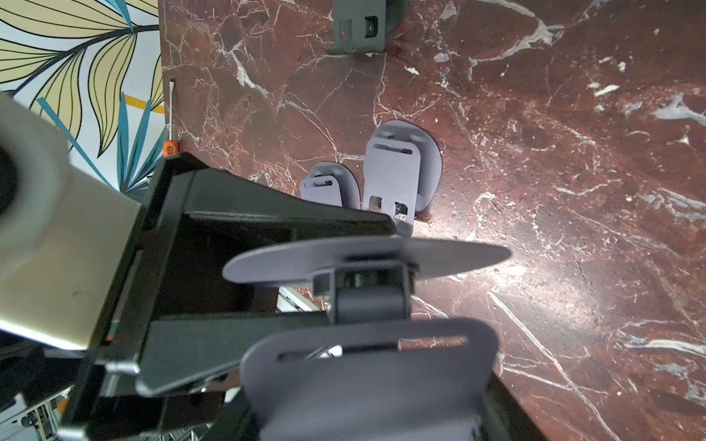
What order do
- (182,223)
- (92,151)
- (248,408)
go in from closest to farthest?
(248,408) < (182,223) < (92,151)

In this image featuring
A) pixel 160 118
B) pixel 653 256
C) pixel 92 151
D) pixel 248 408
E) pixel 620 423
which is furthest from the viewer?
pixel 160 118

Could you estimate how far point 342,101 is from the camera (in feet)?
1.008

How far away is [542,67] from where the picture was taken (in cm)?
19.7

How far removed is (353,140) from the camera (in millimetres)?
311

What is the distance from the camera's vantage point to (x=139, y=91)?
0.574 m

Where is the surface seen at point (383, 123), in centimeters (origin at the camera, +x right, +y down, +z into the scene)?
(3.1, -9.0, 28.5)

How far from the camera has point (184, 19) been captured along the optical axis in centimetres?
43.9

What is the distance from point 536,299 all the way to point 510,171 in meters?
0.103

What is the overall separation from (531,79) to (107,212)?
25.5cm

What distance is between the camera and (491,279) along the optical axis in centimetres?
25.9

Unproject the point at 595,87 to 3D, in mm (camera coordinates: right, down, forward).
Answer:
(163, -83, 182)

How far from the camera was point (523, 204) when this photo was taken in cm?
22.8

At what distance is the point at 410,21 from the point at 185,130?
432 mm

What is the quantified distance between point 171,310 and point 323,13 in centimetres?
29.4

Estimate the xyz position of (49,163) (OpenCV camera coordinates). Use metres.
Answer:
(-0.070, -0.013, 0.071)

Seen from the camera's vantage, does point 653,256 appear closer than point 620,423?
Yes

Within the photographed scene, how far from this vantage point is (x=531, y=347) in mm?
254

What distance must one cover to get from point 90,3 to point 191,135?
24.0 cm

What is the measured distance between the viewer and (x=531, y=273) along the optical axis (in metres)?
0.238

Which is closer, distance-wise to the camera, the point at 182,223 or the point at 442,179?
the point at 182,223

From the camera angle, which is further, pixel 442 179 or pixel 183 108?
pixel 183 108
